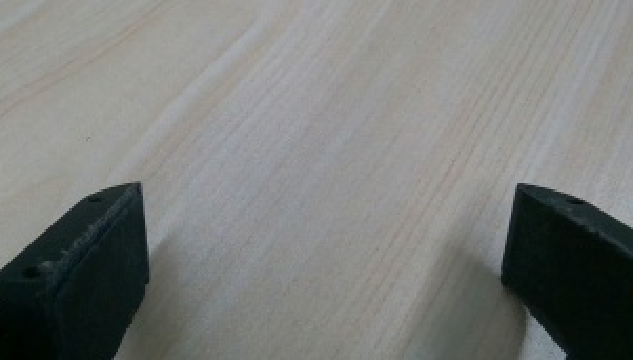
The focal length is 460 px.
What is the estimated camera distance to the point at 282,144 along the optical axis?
120 mm

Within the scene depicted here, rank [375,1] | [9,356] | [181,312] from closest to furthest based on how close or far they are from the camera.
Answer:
[9,356], [181,312], [375,1]

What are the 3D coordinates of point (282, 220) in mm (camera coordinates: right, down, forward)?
(-8, 10, 110)

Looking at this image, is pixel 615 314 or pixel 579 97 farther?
pixel 579 97

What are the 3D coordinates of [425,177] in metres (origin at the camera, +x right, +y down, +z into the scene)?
(0.028, -0.001, 0.119)

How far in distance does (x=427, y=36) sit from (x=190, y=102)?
0.075 meters

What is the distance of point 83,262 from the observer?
0.209ft

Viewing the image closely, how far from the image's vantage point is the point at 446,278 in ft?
0.348

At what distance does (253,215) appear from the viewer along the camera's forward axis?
11.0cm

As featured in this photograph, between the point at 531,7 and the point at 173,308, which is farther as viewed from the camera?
the point at 531,7

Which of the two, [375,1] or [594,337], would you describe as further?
[375,1]

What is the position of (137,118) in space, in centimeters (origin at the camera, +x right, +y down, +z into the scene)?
(-4.9, -1.7, 12.1)

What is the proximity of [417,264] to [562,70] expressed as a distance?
3.08 inches

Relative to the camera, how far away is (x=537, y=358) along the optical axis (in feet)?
0.326

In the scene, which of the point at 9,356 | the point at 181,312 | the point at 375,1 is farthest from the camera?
the point at 375,1

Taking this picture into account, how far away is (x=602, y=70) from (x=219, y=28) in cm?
11.5

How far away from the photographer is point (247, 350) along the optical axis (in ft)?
0.314

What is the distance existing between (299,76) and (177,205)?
0.167ft

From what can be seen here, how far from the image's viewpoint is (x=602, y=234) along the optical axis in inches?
2.82

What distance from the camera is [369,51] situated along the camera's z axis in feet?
0.453

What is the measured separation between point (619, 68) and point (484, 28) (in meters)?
0.040

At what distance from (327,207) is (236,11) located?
0.072m

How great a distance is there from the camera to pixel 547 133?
5.02 inches
